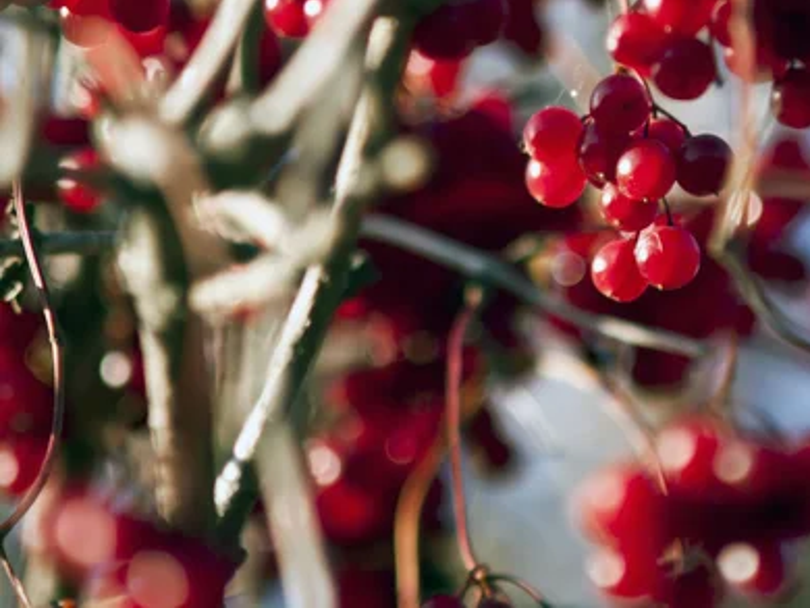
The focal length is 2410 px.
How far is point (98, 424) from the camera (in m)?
0.428
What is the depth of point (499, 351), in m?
0.432
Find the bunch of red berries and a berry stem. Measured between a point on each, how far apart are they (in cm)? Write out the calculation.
Bunch of red berries: at (705, 515), depth ≈ 42.2 cm
Berry stem: at (455, 418), depth ≈ 39.8 cm
Difference in the image plane ≈ 4.6 cm
Depth difference = 42.2 − 39.8 = 2.4 cm
Straight-line distance = √(difference in the image plane² + depth difference²) = √(4.6² + 2.4²) = 5.2 cm
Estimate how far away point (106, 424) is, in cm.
42.9
